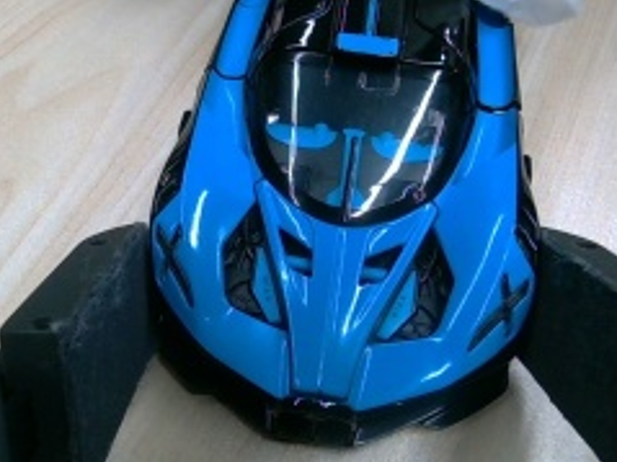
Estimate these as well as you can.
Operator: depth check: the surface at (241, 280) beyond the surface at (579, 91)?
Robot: No.
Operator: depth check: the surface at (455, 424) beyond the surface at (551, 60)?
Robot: No.
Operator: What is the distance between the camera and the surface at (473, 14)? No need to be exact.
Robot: 10 cm.
